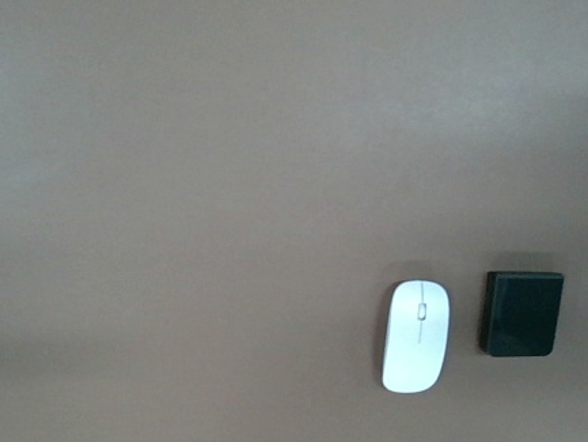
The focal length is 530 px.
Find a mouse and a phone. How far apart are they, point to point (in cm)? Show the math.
Mouse: at (416, 335), depth ≈ 49.2 cm
Phone: at (520, 316), depth ≈ 51.7 cm
Gap in the image plane ≈ 11.1 cm
Depth gap = 51.7 - 49.2 = 2.5 cm
Straight-line distance = √(gap in the image plane² + depth gap²) = √(11.1² + 2.5²) = 11.4 cm
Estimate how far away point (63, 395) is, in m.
0.488
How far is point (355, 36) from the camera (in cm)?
44.8
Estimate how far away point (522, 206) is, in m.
0.503
